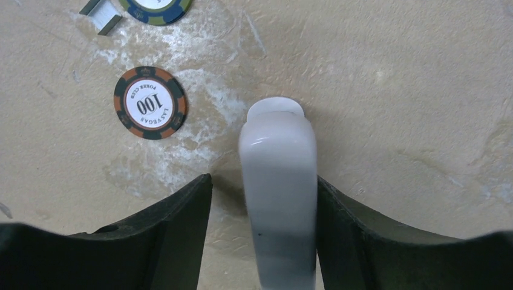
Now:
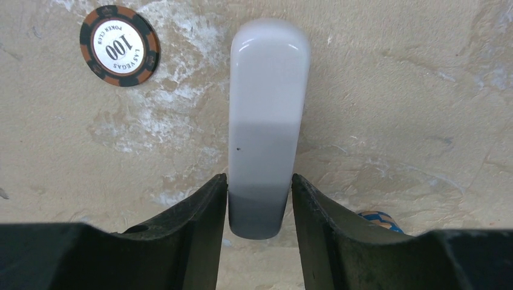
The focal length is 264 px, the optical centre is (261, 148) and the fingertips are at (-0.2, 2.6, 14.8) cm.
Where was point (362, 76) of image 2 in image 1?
[375, 168]
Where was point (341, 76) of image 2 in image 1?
[355, 164]
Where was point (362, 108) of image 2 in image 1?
[370, 196]
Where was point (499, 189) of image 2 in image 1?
out of view
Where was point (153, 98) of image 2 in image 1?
[172, 153]
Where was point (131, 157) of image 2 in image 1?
[140, 202]
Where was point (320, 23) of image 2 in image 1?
[344, 115]
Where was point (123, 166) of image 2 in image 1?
[130, 208]
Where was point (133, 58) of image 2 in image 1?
[161, 116]
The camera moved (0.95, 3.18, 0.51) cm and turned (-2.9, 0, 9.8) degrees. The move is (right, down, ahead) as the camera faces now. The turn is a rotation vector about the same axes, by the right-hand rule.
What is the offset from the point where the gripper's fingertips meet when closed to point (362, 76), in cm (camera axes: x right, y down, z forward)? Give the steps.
Same point in image 1: (375, 168)
Lens distortion: small
With the camera's turn undone = (375, 168) rotated by (2.9, 0, -9.8) degrees = (376, 135)
Shift in y = 135 - 76 = 59 px
Pixels from centre = 135 - 148 = -13 px
Depth = (focal length × move down - pixels from centre × move ahead) / shift = (264 × 3.18 - (-13) × 0.51) / 59 = (839.52 - (-6.63)) / 59 = 846.15 / 59 = 14.3 cm
Right of the camera = (x - centre x) × depth / focal length = (362 - 261) × 14.3 / 264 = 5.5 cm
Down from the camera = (y - centre y) × depth / focal length = (76 - 148) × 14.3 / 264 = -3.9 cm
Offset = (right, down, depth) - fingertips = (5.5, -3.9, 14.3) - (-0.2, 2.6, 14.8) = (5.7, -6.5, -0.5) cm
Between the fingers? no
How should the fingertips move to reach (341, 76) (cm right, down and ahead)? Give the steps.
Same point in image 1: (355, 164)
Lens distortion: small
With the camera's turn undone = (355, 164) rotated by (2.9, 0, -9.8) degrees = (355, 134)
Shift in y = 134 - 76 = 58 px
Pixels from centre = 134 - 148 = -14 px
Depth = (focal length × move down - pixels from centre × move ahead) / shift = (264 × 3.18 - (-14) × 0.51) / 58 = (839.52 - (-7.14)) / 58 = 846.66 / 58 = 14.6 cm
Right of the camera = (x - centre x) × depth / focal length = (341 - 261) × 14.6 / 264 = 4.4 cm
Down from the camera = (y - centre y) × depth / focal length = (76 - 148) × 14.6 / 264 = -4.0 cm
Offset = (right, down, depth) - fingertips = (4.4, -4.0, 14.6) - (-0.2, 2.6, 14.8) = (4.6, -6.6, -0.2) cm
Between the fingers? no
